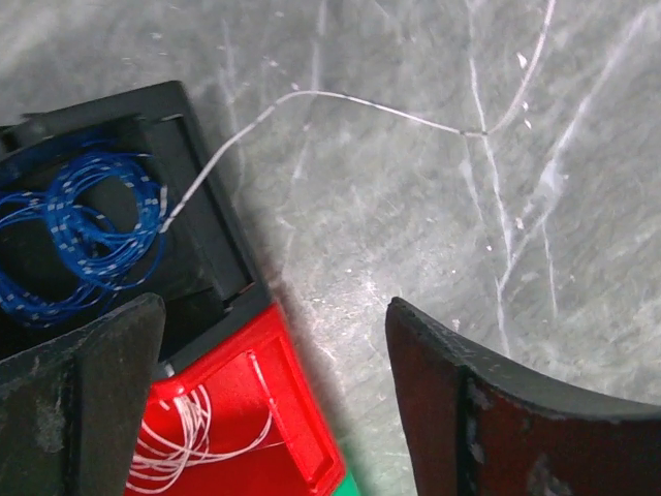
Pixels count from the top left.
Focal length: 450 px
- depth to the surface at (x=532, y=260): 0.258 m
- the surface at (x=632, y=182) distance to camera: 0.244 m
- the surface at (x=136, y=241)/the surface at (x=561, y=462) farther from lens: The surface at (x=136, y=241)
